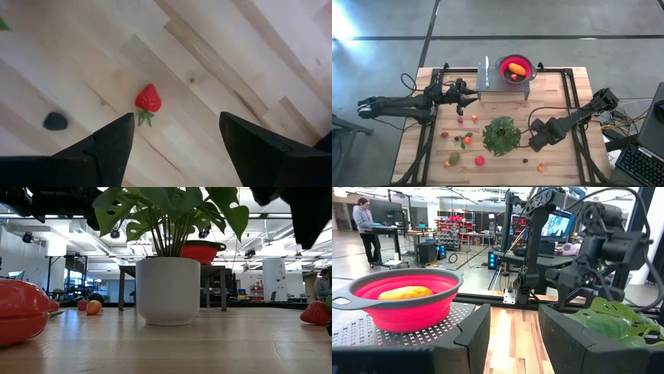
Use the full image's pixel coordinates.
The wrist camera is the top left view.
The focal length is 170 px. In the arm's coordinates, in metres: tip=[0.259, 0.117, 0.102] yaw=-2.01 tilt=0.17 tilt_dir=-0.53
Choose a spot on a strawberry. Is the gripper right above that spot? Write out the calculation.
Strawberry: at (148, 98)
Going straight down, the gripper lands at: (172, 90)
Error right in the image ≈ -0.029 m
Error up in the image ≈ -0.006 m
Image right, in the arm's axes = (cos(yaw), sin(yaw)) = (cos(-2.01), sin(-2.01)) = (-0.425, -0.905)
Image up, in the arm's axes = (-sin(yaw), cos(yaw)) = (0.905, -0.425)
Move = error right × image right + error up × image up = -0.029 × (-0.425, -0.905) + (-0.006) × (0.905, -0.425) = (0.007, 0.029) m
New position = tip + move = (0.259, 0.117) + (0.007, 0.029) = (0.266, 0.146) m
Length of the move = √(0.007² + 0.029²) = 0.030 m
Lined up (within 0.02 m)? 0.030 ≥ 0.02, so no
